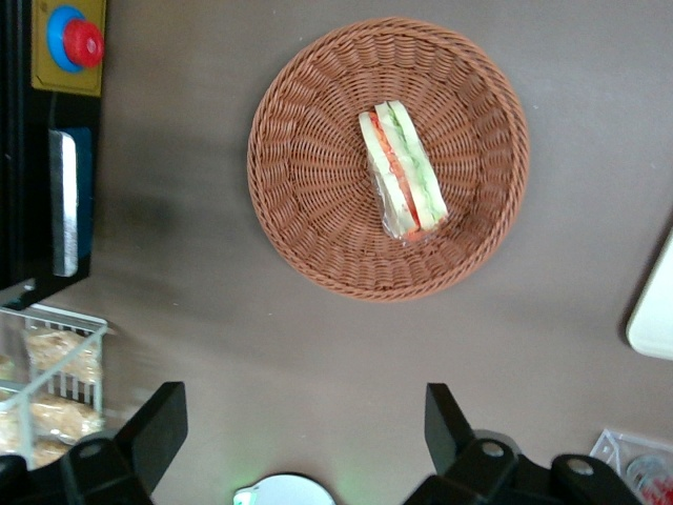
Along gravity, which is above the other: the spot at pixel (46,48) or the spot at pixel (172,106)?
The spot at pixel (46,48)
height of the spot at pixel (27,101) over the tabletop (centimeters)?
About 12.5 centimetres
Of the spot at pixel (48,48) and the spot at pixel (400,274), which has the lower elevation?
The spot at pixel (400,274)
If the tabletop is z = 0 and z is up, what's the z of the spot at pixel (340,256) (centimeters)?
About 2.0 centimetres
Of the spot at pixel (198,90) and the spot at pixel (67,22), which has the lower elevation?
The spot at pixel (198,90)
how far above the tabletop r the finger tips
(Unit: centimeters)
About 35.7 centimetres
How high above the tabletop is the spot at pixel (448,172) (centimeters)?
About 1.8 centimetres
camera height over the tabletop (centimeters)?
About 49.1 centimetres
